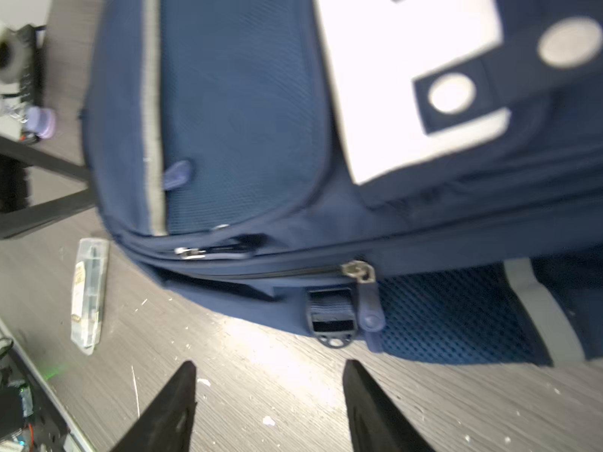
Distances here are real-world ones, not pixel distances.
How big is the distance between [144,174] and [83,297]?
25.8 centimetres

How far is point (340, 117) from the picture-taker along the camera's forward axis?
0.122 meters

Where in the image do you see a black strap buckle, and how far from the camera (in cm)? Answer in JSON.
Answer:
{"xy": [331, 316], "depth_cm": 15.2}

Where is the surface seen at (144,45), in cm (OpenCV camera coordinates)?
(-10.7, -11.6, 16.2)

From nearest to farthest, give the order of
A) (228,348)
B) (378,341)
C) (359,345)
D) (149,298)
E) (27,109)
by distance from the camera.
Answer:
(378,341) → (359,345) → (228,348) → (149,298) → (27,109)

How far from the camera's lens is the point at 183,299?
265mm

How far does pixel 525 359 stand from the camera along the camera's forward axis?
4.84 inches

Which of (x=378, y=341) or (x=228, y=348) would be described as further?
(x=228, y=348)

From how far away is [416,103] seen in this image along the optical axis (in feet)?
0.368

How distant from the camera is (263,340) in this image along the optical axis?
23.3 centimetres

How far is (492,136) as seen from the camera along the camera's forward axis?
104 mm

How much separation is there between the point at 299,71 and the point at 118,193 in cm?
13.2

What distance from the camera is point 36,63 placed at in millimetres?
375

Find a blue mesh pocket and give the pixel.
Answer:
(454, 316)

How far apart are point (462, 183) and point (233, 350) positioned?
0.747 ft

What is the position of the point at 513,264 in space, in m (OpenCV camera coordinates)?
(0.103, 0.018, 0.137)

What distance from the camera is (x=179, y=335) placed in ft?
0.865

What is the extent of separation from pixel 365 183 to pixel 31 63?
57.9cm

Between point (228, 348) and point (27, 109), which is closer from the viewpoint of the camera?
point (228, 348)
